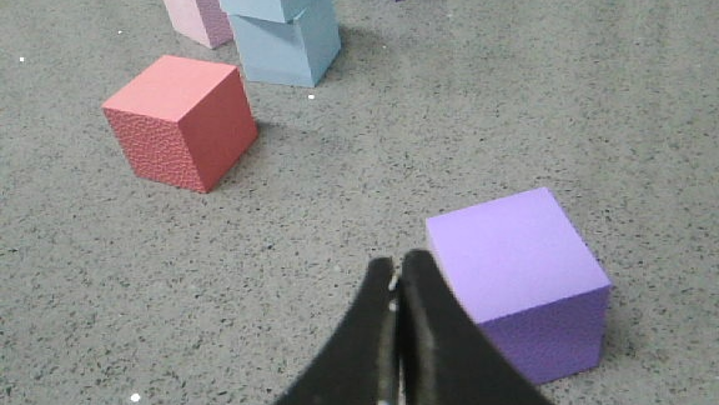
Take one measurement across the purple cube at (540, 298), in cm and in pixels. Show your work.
Real size: about 8.9 cm
Edge pixels: (476, 205), (588, 369)
Size in the image = sqrt((588 - 476)^2 + (369 - 205)^2) = 199 px
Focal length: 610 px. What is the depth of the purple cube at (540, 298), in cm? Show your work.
Distance from the camera = focal length * real size / size in the image = 610 * 8.9 / 199 = 27.3 cm
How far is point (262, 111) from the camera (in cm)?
46.6
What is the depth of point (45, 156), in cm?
44.9
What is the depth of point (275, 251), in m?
0.36
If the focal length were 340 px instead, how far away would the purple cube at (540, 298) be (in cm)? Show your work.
Distance from the camera = focal length * real size / size in the image = 340 * 8.9 / 199 = 15.2 cm
